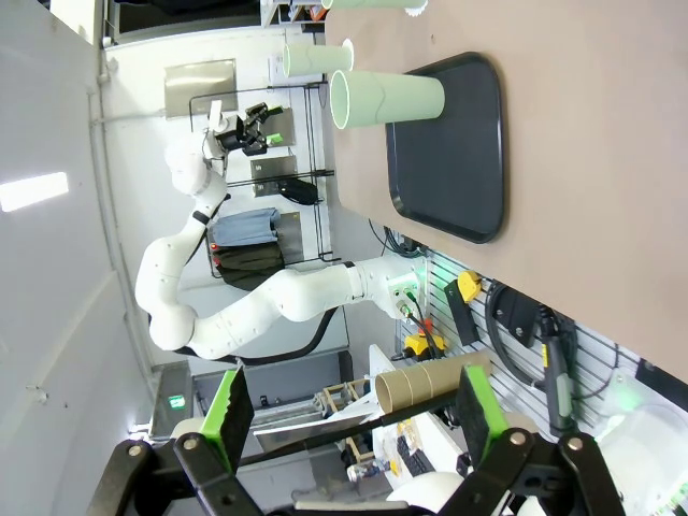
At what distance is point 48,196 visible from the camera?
241.6cm

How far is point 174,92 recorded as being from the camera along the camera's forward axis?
3732mm

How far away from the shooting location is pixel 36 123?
2139mm

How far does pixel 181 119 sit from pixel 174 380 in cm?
311.0

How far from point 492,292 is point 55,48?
12.226 ft

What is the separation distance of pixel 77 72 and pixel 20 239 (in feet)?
6.633

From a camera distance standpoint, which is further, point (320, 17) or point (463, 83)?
point (320, 17)

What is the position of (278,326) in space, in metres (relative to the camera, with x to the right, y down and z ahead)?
(-0.798, 0.666, 4.563)

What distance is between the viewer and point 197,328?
3.053ft

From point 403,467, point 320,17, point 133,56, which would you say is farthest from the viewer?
point 133,56

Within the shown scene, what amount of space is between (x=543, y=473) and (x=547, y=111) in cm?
39.3

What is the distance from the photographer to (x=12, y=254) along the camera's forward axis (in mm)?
1827

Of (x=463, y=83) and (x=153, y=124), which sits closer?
(x=463, y=83)

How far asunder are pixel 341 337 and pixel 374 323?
3.897 ft

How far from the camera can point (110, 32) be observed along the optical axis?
136.42 inches

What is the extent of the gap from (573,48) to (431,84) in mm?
258

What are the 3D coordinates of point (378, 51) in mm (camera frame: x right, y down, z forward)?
(67, -449, 712)

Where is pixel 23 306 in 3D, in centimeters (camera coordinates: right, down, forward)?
(-210.2, 23.9, 190.7)

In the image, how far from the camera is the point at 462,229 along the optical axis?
564mm

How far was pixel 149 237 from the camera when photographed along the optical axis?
4.074 meters

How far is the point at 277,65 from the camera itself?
3950 mm

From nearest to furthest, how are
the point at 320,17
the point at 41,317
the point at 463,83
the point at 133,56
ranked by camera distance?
the point at 463,83 → the point at 41,317 → the point at 320,17 → the point at 133,56
